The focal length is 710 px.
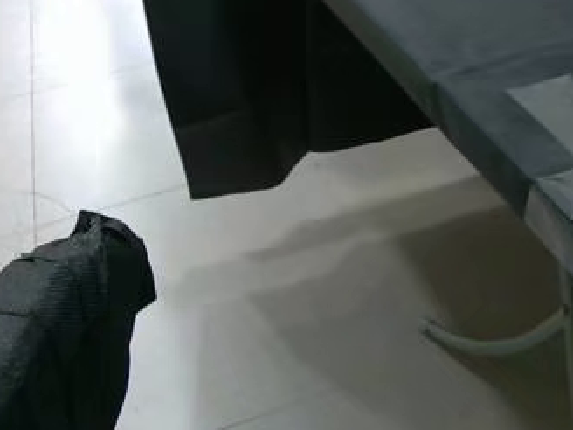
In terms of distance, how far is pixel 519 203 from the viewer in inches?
9.65

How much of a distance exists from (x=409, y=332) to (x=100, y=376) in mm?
979

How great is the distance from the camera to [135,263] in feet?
0.333

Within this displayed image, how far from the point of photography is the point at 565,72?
269mm

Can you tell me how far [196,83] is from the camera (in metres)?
0.865

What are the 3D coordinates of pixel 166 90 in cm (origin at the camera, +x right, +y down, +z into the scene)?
(-14.6, -15.4, 88.4)

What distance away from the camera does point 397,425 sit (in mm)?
926

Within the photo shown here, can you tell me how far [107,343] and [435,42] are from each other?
245mm

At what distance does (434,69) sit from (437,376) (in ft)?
2.471

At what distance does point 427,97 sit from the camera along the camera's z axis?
297mm

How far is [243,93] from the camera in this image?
863 millimetres

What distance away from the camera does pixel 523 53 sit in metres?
0.283

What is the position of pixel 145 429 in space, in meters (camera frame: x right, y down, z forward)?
(-0.183, 0.283, 0.975)

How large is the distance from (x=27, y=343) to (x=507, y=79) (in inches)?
9.35

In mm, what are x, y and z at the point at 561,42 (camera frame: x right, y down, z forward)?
(115, -71, 285)

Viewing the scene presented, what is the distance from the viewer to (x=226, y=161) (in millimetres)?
940
